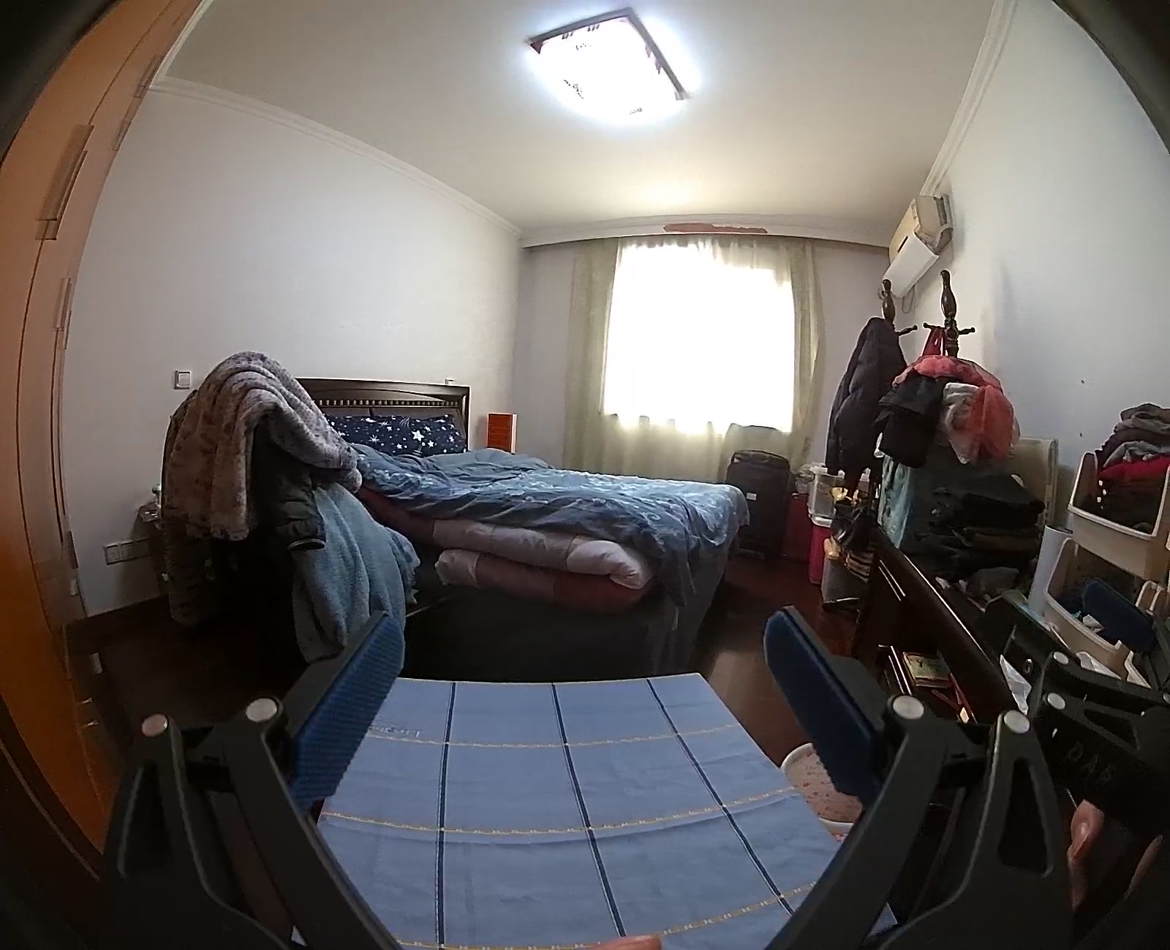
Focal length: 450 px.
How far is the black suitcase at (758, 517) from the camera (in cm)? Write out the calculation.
Physical span: about 74.0 cm
Endpoints: (758, 451), (758, 555)
Span in pixels = 555 - 451 = 104 px
Distance = focal length * physical span / span in pixels = 450 * 74.0 / 104 = 320.2 cm
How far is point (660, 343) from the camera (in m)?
3.463
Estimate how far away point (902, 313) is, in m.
2.611
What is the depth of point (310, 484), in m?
0.827
